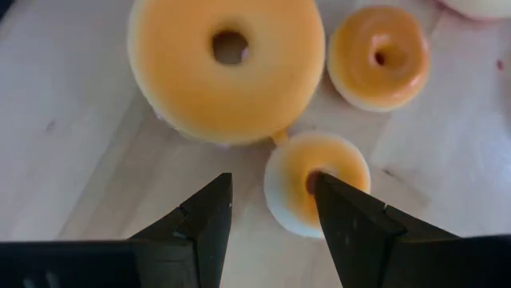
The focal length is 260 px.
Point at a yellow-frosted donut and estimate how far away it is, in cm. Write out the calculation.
Pixel: (378, 49)
Edge pixels: (331, 79), (424, 38)
Apparent size = √((424 - 331)² + (79 - 38)²) = 102 px
Physical size ≈ 4.7 cm
Depth = focal length · physical size / apparent size = 260 · 4.7 / 102 = 12.0 cm
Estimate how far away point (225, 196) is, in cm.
8.5
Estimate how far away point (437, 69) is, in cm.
13.8
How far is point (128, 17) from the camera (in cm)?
12.1
